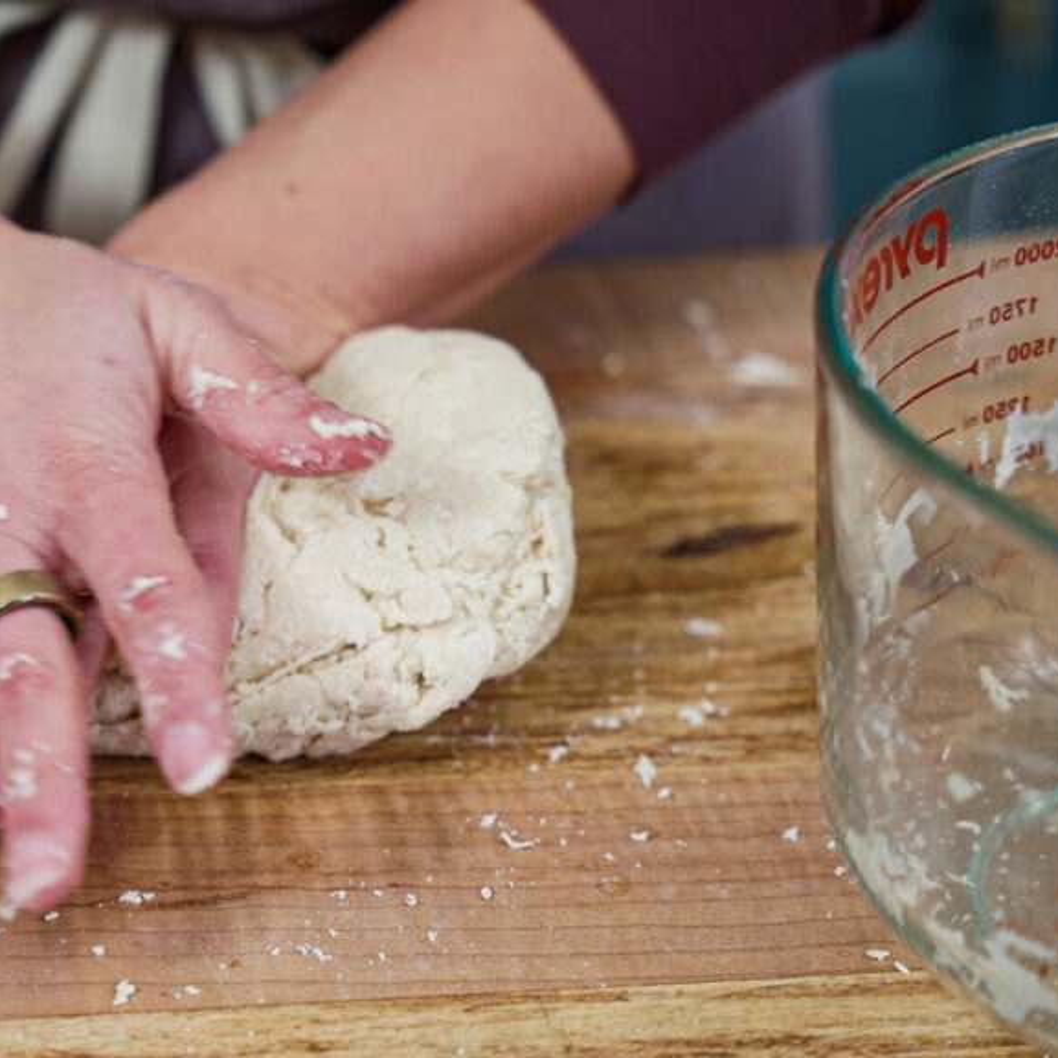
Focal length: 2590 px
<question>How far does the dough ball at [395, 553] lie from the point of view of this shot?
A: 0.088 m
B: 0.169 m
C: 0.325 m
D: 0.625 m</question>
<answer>D: 0.625 m</answer>
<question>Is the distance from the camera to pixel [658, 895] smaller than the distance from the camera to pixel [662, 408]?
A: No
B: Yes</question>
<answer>B: Yes</answer>
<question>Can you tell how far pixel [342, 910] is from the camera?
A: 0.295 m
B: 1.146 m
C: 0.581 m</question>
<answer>C: 0.581 m</answer>
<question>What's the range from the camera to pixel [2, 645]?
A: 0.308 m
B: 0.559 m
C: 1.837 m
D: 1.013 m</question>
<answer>B: 0.559 m</answer>
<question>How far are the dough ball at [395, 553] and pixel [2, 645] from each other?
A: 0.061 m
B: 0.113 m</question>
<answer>B: 0.113 m</answer>
